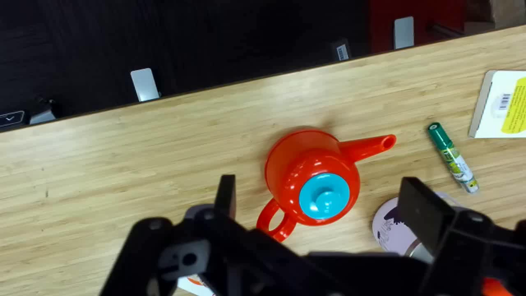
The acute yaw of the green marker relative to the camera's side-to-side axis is 50°.
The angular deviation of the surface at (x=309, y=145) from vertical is 7°.
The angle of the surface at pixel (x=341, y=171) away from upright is 65°.
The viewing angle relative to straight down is 22°.
